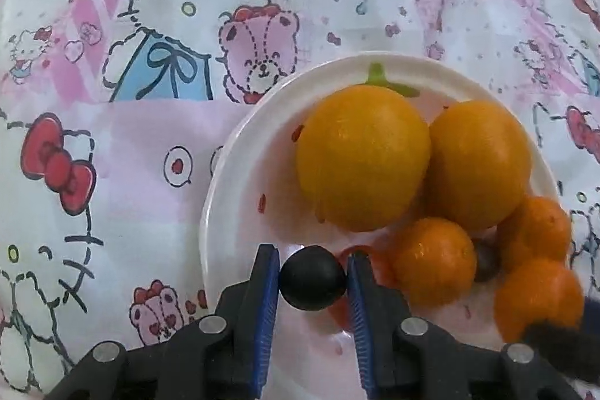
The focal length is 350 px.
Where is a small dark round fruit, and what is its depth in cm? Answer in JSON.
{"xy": [312, 278], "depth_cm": 11.2}
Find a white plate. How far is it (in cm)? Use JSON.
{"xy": [234, 169], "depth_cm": 14.6}
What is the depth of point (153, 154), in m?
0.153
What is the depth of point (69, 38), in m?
0.145
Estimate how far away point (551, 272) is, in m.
0.113
